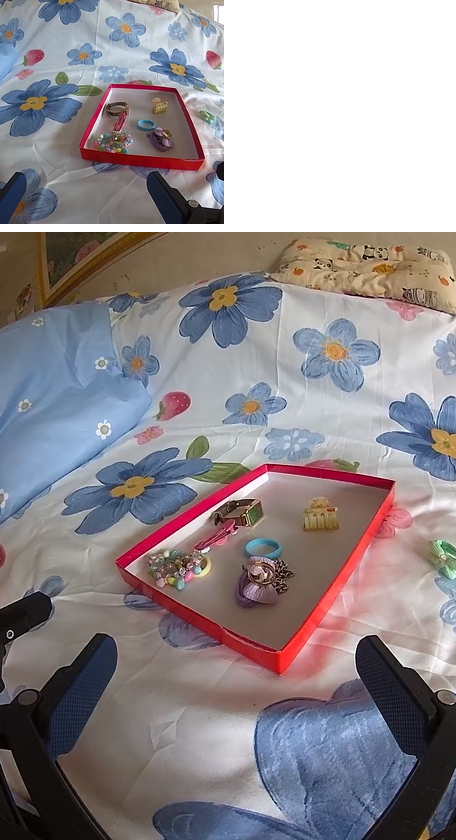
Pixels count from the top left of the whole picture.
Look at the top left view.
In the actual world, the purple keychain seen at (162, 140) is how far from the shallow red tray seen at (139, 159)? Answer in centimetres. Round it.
Close to 7 cm.

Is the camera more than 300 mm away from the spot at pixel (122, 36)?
Yep.

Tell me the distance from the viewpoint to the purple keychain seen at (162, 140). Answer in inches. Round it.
10 in, roughly.

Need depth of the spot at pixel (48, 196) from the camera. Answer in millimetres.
157 mm, roughly.

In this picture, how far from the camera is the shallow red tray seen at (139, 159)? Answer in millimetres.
Somewhere near 217 mm.

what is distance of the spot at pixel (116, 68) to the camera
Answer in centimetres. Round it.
Depth: 56 cm.

